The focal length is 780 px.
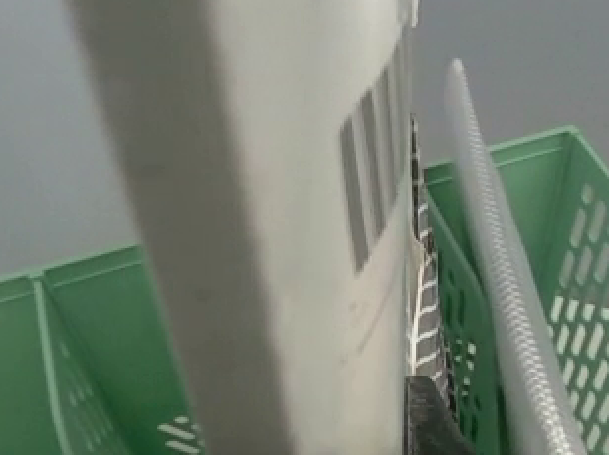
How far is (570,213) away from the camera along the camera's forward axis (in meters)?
0.364

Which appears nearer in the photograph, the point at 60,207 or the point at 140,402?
the point at 140,402

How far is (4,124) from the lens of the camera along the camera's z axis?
0.474 meters

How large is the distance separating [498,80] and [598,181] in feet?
0.621

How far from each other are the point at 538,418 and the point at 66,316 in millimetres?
207

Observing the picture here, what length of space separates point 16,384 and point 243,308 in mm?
332

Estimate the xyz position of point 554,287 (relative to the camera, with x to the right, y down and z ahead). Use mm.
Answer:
(131, 31, 396)

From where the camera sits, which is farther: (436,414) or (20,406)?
(20,406)

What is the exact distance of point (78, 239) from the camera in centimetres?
56.4

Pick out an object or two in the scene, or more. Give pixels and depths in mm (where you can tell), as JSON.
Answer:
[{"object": "flat white barcoded sleeve", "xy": [247, 118]}, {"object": "green slotted plastic rack", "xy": [556, 275], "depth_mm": 391}]

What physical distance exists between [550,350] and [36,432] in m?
0.260

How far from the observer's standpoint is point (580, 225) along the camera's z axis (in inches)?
14.17

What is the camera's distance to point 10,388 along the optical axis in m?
0.353

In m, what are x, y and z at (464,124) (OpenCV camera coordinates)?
(0.059, -0.038, 0.284)

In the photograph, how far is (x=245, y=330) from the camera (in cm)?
5.1

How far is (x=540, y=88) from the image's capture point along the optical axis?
50.5 centimetres

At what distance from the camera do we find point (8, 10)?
45.9cm

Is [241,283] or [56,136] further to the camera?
[56,136]
